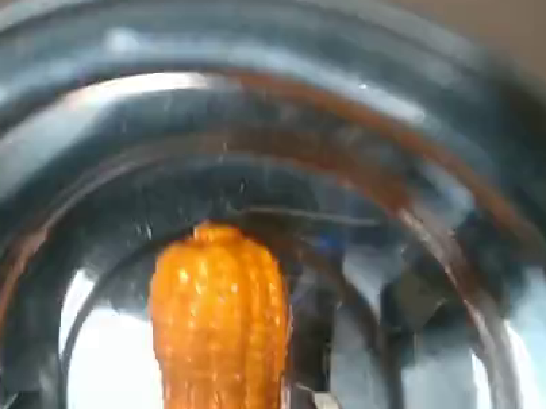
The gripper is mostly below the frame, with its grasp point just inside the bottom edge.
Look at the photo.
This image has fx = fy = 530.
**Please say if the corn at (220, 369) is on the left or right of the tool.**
right

